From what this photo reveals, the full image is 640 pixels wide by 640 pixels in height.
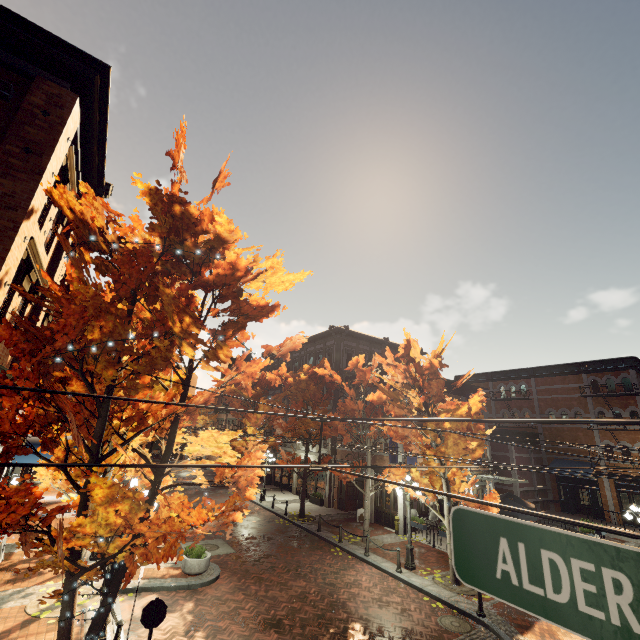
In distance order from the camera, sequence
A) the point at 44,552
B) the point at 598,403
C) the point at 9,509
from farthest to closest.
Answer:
the point at 598,403 > the point at 44,552 > the point at 9,509

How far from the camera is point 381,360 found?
50.8 ft

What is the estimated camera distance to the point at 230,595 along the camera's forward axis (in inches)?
433

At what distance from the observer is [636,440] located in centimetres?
2358

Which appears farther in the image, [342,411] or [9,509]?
[342,411]

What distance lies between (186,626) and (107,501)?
6831 millimetres

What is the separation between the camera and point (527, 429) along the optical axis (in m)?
29.6

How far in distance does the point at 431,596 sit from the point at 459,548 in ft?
43.3

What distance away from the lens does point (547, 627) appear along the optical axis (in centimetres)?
1027

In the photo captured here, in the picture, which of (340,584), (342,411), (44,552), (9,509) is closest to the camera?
(9,509)

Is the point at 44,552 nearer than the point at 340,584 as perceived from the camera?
Yes

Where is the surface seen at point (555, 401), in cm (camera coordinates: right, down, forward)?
(2084, 721, 2831)

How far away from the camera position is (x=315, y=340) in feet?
103

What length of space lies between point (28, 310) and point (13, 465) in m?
10.7

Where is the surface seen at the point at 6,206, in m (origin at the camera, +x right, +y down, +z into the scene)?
(-6.66, -2.41, 6.80)

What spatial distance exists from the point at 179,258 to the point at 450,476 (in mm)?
14208

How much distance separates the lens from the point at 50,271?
440 inches

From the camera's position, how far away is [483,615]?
10.4 m

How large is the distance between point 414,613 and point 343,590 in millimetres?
2602

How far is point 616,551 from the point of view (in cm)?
165

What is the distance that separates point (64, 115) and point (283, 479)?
102 ft

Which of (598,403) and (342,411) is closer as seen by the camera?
(342,411)

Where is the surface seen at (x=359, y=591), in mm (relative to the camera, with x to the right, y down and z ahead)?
(1473, 10122, 11930)
